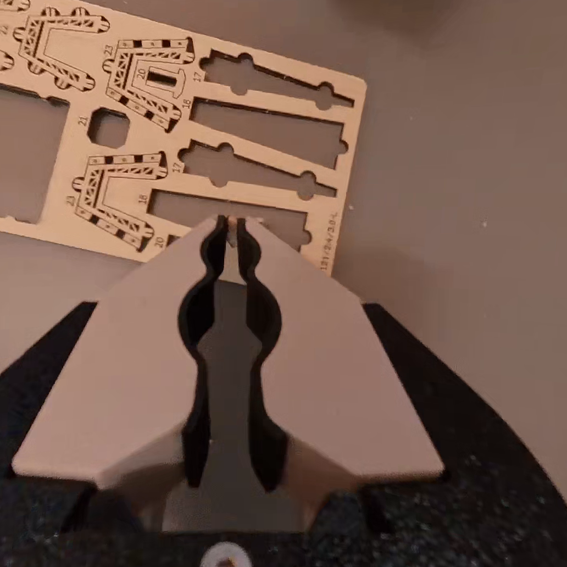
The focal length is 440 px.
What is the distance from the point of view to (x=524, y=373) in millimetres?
190

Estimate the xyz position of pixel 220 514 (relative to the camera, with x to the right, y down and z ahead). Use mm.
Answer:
(-25, 83, 163)

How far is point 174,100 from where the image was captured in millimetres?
160

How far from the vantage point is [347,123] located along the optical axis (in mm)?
176

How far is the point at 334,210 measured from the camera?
17.4 cm

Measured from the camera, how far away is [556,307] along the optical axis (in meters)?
0.19

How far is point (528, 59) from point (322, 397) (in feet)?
0.62

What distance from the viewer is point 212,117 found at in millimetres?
168

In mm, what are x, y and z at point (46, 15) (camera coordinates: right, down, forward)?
(-88, -100, 149)

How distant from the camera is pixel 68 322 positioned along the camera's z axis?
0.285 feet

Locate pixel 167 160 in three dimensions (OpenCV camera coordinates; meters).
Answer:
(-0.044, -0.047, 0.159)

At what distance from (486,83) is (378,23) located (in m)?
0.05

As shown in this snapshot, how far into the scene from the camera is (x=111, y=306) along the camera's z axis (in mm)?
92

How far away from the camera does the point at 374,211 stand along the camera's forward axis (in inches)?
7.09
